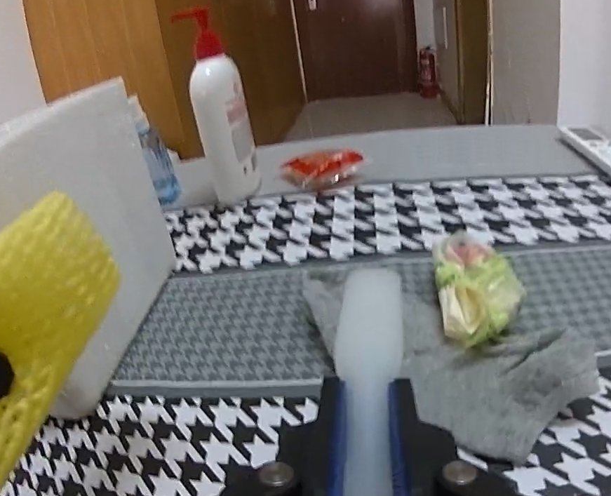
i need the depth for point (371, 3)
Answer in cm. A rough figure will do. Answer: 328 cm
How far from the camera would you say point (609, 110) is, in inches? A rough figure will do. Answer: 43 in
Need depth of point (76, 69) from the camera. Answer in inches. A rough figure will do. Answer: 54 in
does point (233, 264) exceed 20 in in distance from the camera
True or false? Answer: false
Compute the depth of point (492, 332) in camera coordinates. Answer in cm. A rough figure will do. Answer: 20 cm
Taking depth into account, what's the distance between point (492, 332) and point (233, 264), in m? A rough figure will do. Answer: 0.21 m
